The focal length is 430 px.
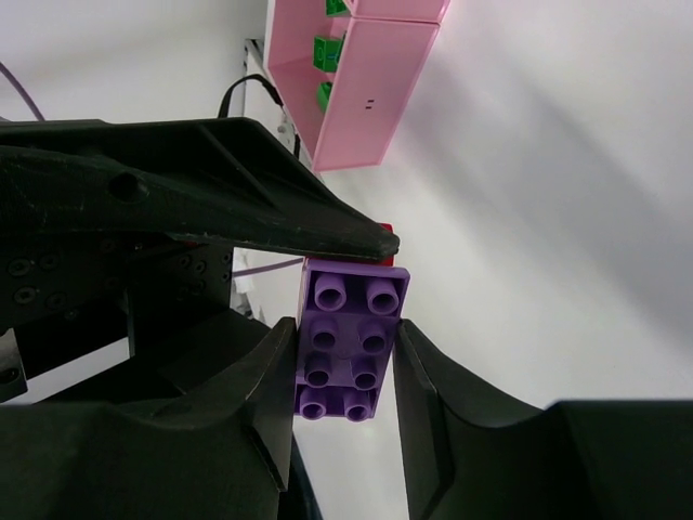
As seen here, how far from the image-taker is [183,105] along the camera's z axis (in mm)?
837

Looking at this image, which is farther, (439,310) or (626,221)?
(439,310)

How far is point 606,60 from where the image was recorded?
0.718 ft

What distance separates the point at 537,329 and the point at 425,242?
13.3 centimetres

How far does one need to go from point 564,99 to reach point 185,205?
0.224 metres

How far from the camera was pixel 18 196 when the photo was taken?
10.2cm

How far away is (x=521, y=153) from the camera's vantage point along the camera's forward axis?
0.277 m

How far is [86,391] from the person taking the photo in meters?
0.147

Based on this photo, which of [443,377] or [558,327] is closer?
[443,377]

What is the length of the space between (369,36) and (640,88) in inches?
7.24

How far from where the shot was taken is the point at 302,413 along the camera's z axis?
14.5 centimetres

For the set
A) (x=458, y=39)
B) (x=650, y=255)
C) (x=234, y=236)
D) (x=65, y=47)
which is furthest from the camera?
(x=65, y=47)

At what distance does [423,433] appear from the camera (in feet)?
0.286

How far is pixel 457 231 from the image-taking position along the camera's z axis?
1.139 feet

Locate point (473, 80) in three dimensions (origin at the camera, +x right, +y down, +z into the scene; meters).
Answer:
(0.085, -0.132, 0.303)

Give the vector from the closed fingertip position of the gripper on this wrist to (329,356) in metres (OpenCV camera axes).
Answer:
(-0.005, 0.008, -0.010)

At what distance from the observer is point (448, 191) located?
34.8cm

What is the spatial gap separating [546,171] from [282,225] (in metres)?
0.202

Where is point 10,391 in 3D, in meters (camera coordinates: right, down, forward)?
(-0.117, 0.043, 0.144)

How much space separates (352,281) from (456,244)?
23.7cm

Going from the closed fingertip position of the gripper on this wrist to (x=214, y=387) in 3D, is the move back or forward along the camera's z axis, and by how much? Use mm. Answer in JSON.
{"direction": "back", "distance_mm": 63}

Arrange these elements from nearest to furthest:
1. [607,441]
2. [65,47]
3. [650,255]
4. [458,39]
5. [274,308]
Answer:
1. [607,441]
2. [650,255]
3. [458,39]
4. [65,47]
5. [274,308]

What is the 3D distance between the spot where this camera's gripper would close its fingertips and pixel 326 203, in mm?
43

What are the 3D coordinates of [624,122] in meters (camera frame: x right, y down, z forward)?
(0.139, -0.073, 0.216)

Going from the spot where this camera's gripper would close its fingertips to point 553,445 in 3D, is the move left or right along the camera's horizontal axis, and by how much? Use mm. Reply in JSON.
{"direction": "right", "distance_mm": 22}

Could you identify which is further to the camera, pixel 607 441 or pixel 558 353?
pixel 558 353

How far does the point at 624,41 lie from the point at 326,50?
306mm
